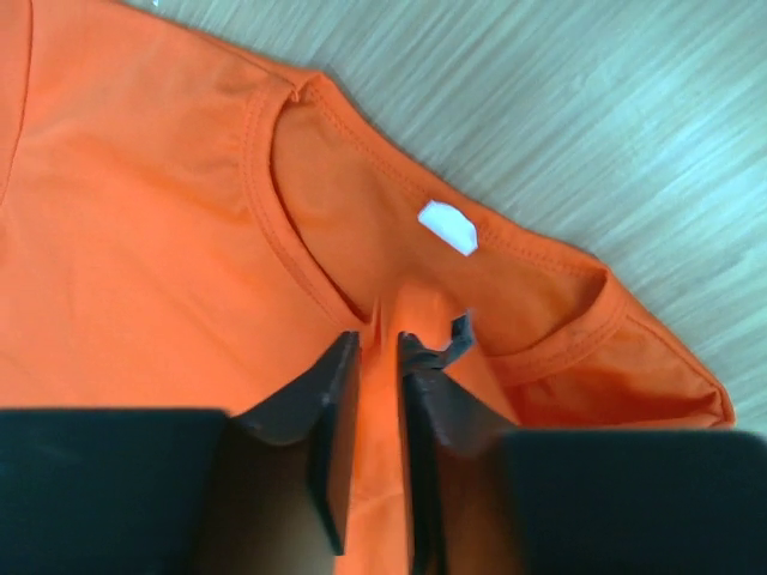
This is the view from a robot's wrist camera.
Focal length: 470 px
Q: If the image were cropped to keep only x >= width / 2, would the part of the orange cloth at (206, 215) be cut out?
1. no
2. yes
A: 2
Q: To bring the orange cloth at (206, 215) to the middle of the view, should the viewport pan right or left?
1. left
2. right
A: 1
